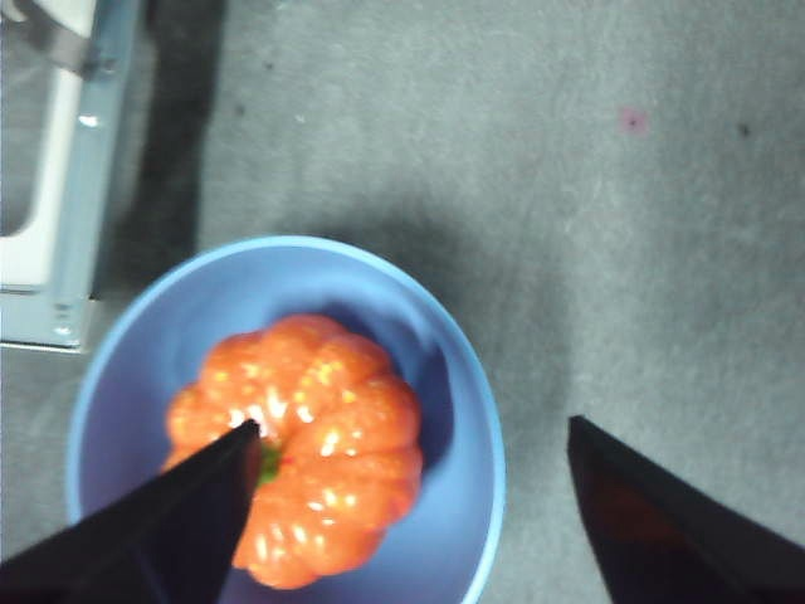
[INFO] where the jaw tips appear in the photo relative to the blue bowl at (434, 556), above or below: Above.
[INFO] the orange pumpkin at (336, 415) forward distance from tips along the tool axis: 3.5cm.
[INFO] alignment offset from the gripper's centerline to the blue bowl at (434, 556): Right 0.6cm and down 6.8cm.
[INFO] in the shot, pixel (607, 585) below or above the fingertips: Below.
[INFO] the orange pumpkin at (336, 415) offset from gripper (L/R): Left 2.3cm.
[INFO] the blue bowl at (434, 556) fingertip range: 7.6cm.
